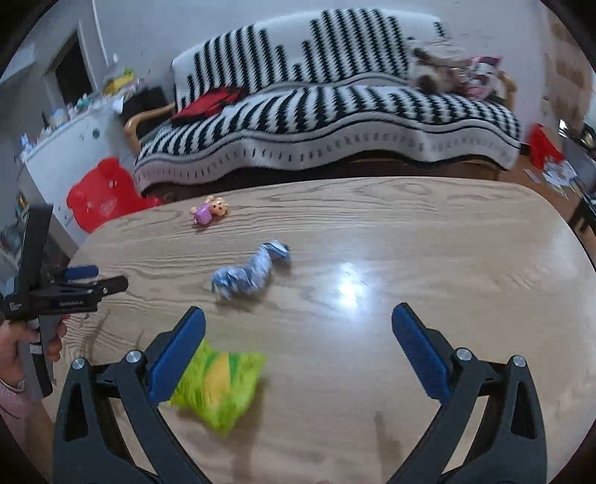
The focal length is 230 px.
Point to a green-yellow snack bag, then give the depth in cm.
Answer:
(220,384), 13.5 cm

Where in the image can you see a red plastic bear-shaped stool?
(101, 194)

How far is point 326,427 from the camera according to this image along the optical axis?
0.138 m

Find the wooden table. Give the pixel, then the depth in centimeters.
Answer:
[428,242], 24.0 centimeters

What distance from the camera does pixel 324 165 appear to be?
712 mm

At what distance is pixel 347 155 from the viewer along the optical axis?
2.229 ft

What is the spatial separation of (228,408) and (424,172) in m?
0.799

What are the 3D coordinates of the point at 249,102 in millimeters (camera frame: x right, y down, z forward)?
(-205, -584, 798)

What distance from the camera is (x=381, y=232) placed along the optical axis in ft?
0.869

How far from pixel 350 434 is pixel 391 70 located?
1271 millimetres

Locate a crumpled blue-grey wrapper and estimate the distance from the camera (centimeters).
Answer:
(251,274), 22.3 centimeters

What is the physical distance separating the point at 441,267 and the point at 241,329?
0.727 feet

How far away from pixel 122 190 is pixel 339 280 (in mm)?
1031

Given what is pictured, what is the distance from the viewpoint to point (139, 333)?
0.225 metres

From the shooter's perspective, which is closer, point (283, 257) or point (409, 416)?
point (409, 416)

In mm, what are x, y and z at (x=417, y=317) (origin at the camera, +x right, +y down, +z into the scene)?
(55, 34, 93)

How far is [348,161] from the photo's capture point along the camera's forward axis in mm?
693

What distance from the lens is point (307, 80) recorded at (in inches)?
35.44

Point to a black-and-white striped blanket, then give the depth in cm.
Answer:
(335, 104), 61.6 cm

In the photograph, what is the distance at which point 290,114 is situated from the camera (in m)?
0.643

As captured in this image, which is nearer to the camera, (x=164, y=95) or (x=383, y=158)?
(x=383, y=158)

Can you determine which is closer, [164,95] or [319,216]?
[319,216]

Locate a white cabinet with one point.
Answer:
(67, 149)
